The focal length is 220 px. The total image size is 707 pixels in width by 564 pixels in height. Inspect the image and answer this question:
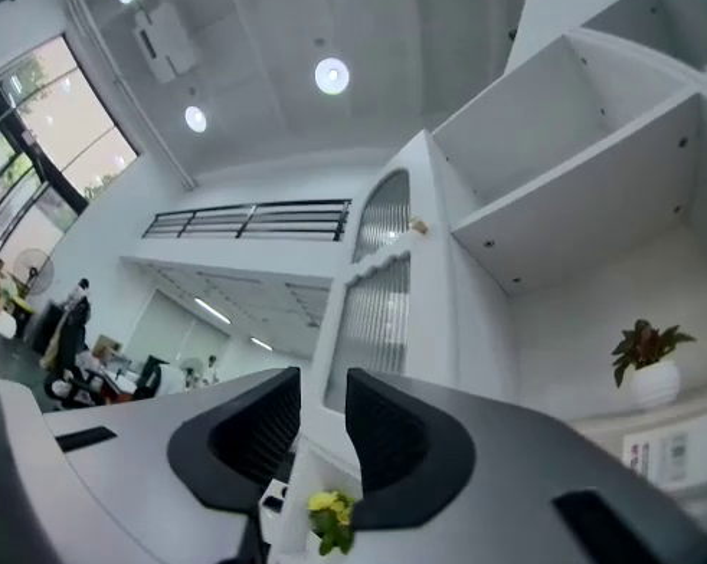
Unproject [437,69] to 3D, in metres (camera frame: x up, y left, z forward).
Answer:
(3.522, -1.544, 2.655)

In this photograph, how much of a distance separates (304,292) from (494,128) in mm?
2963

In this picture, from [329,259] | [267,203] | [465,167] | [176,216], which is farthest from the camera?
[176,216]

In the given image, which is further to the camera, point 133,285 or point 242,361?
point 242,361

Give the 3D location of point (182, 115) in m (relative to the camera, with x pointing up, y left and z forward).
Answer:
(3.757, 3.816, 3.207)

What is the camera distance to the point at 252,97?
126.23 inches

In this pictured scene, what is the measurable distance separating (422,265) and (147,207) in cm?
590.5

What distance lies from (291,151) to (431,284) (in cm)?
472.0

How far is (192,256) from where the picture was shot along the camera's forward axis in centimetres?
269.8

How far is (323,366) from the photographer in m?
0.406

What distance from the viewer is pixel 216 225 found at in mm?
3163

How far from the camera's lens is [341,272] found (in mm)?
507

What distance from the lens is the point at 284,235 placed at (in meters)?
2.776

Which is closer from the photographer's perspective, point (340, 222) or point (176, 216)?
point (340, 222)

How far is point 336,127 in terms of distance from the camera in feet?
12.263

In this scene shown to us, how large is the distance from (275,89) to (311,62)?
91.7 centimetres

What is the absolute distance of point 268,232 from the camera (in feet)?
9.316

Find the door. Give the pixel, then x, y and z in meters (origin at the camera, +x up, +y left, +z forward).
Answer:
(376, 304), at (-0.038, -0.039, 0.368)
